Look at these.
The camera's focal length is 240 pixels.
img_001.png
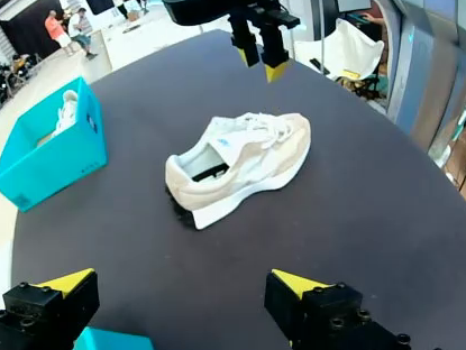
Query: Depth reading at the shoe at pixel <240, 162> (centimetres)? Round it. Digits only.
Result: 34
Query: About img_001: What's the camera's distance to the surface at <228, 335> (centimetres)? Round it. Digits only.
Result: 27
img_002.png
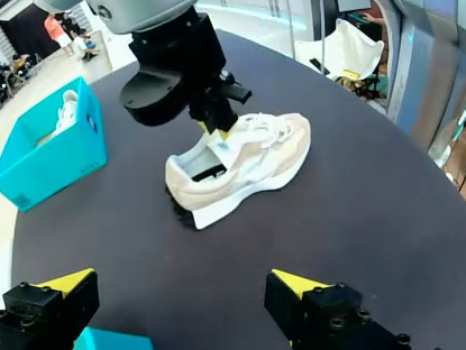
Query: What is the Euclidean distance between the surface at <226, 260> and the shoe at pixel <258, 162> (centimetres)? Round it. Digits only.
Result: 16
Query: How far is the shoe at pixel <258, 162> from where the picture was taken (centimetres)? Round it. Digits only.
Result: 36
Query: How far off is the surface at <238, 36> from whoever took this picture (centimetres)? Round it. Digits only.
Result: 91
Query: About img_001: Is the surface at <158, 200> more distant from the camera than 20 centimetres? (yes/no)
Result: Yes
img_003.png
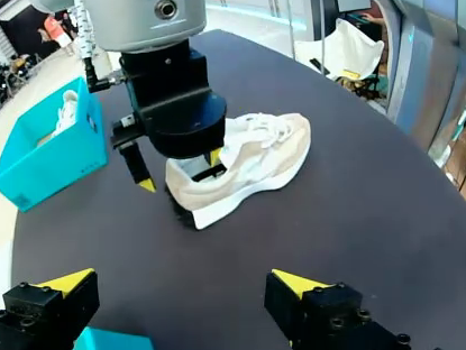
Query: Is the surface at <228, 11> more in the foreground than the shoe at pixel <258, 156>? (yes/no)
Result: No
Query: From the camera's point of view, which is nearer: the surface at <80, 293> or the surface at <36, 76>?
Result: surface at <80, 293>
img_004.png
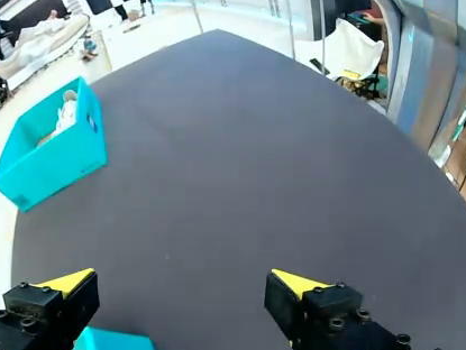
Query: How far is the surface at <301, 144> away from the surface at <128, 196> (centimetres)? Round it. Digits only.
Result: 36
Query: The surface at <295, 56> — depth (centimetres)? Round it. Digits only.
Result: 157
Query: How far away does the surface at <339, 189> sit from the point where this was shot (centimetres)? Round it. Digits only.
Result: 39
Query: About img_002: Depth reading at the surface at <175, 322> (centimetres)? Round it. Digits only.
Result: 28
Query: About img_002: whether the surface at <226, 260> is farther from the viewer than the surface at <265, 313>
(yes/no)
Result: Yes
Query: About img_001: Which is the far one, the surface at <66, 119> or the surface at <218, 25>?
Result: surface at <218, 25>
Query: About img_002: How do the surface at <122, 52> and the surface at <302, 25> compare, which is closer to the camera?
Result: surface at <302, 25>
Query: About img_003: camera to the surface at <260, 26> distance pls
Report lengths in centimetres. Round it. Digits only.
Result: 319
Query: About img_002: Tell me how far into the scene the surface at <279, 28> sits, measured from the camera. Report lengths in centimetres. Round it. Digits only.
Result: 303
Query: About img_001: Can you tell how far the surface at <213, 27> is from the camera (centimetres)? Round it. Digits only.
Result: 352
